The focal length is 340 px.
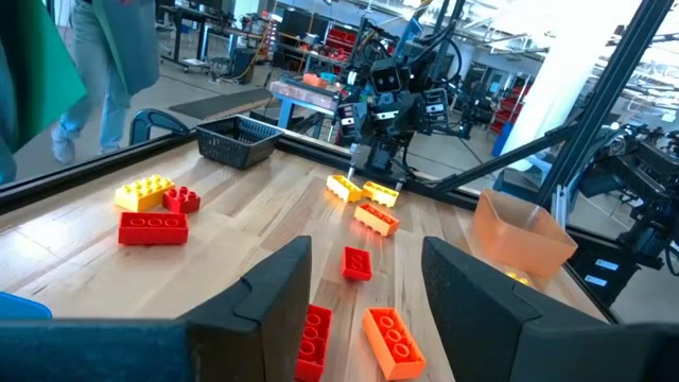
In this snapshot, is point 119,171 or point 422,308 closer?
point 422,308

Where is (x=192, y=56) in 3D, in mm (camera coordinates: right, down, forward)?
(-2030, -1870, 4636)

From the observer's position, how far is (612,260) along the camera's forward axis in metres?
0.76

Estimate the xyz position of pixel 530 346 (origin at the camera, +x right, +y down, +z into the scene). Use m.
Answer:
(0.032, 0.026, 0.058)

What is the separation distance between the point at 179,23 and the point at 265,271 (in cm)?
521.8

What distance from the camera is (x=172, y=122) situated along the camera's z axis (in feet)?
2.07

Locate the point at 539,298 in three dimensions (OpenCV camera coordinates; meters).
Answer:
(0.039, 0.021, 0.068)

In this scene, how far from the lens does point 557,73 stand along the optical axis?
360.1cm

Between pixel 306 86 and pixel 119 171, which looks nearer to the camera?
pixel 119 171

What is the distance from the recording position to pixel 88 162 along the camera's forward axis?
45.1 centimetres

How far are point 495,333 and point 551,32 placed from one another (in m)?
4.54

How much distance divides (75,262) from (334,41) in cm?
404.6

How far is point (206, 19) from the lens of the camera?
13.864 ft

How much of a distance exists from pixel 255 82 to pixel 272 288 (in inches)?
180.43

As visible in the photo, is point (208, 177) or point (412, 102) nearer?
point (208, 177)

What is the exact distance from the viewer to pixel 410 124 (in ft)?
2.03

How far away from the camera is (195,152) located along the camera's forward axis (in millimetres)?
625

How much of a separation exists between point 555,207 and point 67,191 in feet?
2.75

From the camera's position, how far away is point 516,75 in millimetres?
3835

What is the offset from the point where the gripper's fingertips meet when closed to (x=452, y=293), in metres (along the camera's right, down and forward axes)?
(0.018, 0.006, -0.023)

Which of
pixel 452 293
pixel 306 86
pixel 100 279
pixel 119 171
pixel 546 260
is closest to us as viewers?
pixel 452 293

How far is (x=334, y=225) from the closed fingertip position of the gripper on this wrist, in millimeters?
413

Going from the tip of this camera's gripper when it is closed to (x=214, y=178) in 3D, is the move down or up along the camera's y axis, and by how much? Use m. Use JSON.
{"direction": "up", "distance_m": 0.044}

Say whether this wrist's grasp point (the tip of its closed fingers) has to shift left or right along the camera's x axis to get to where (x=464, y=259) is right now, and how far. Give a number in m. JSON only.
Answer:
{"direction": "right", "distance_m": 0.021}

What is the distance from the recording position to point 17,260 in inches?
11.66

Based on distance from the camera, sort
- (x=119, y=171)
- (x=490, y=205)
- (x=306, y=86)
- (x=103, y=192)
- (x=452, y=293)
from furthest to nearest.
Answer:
(x=306, y=86) → (x=490, y=205) → (x=119, y=171) → (x=103, y=192) → (x=452, y=293)

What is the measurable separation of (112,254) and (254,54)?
13.741 ft
